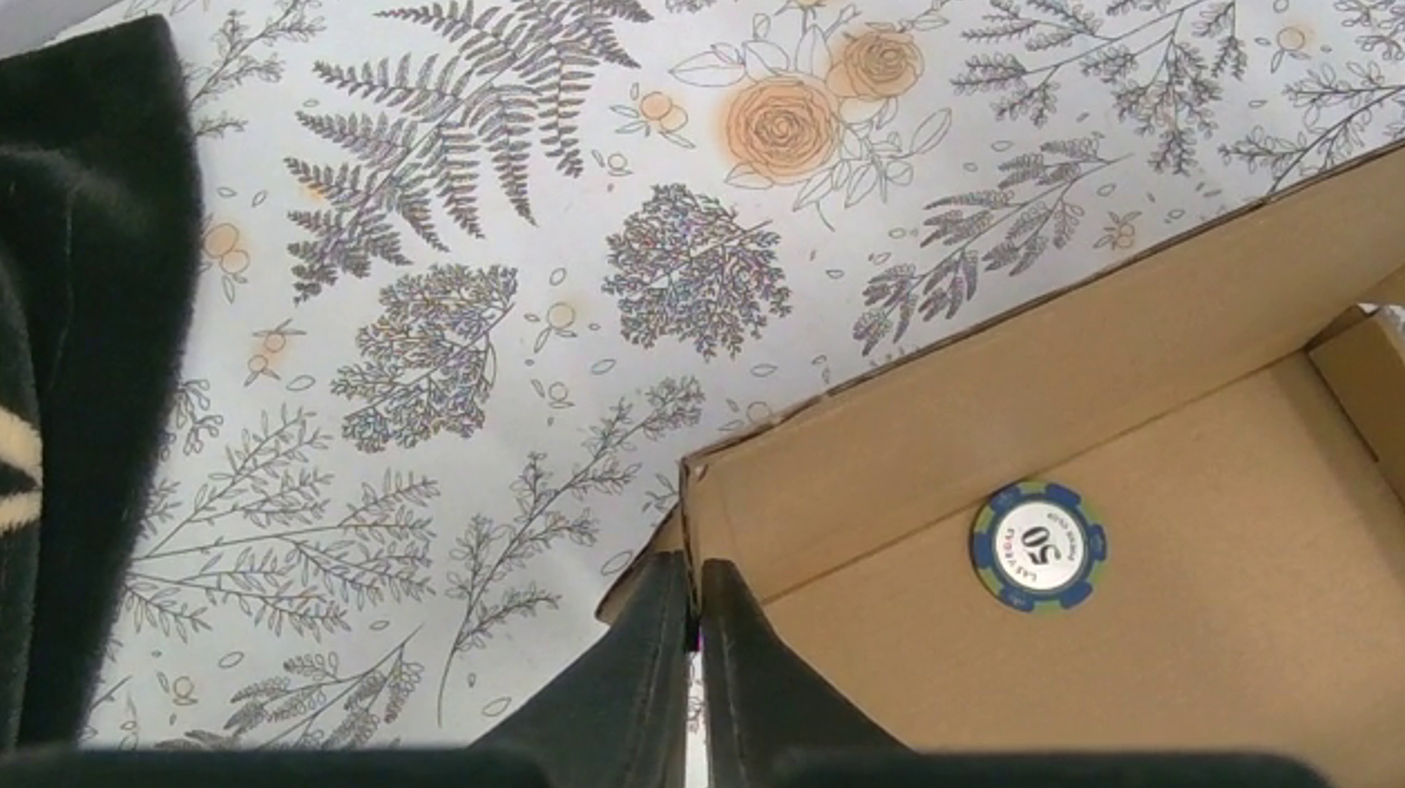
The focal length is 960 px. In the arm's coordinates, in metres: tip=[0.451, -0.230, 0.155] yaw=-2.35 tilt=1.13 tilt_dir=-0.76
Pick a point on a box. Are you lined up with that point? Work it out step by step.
Box: at (1332, 621)
Where the gripper would land if it went straight down: (723, 641)
Error right in the image ≈ 0.180 m
Error up in the image ≈ 0.006 m
Image right, in the arm's axes = (cos(yaw), sin(yaw)) = (cos(-2.35), sin(-2.35)) = (-0.703, -0.711)
Image up, in the arm's axes = (-sin(yaw), cos(yaw)) = (0.711, -0.703)
Move = error right × image right + error up × image up = 0.180 × (-0.703, -0.711) + 0.006 × (0.711, -0.703) = (-0.122, -0.132) m
New position = tip + move = (0.451, -0.230) + (-0.122, -0.132) = (0.329, -0.362) m
Distance to move = √((-0.122)² + (-0.132)²) = 0.180 m
Lined up (within 0.02 m)? 0.180 ≥ 0.02, so no
